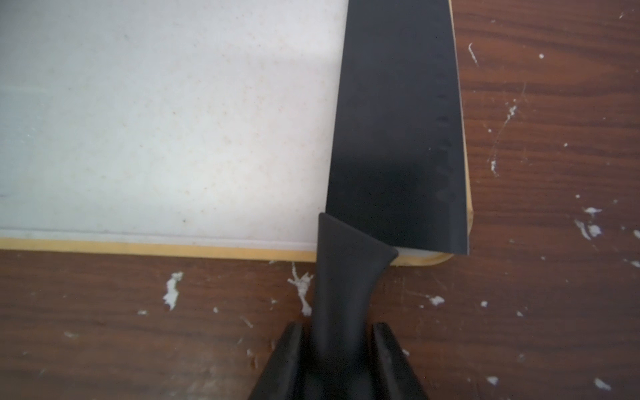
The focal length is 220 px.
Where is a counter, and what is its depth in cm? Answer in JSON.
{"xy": [554, 104], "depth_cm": 13.6}
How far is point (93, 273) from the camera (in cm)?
10.1
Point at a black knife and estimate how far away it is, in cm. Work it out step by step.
Location: (395, 121)
Opposite edges: (334, 127), (462, 127)
Size in the image = 462 − 334 = 128 px
True size ≈ 6.6 cm
Distance from the camera = focal length × true size ÷ size in the image = 220 × 6.6 ÷ 128 = 11.3 cm
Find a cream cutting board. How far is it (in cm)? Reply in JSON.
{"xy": [173, 121], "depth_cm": 11.7}
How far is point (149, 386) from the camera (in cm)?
9.2
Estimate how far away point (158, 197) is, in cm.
10.8
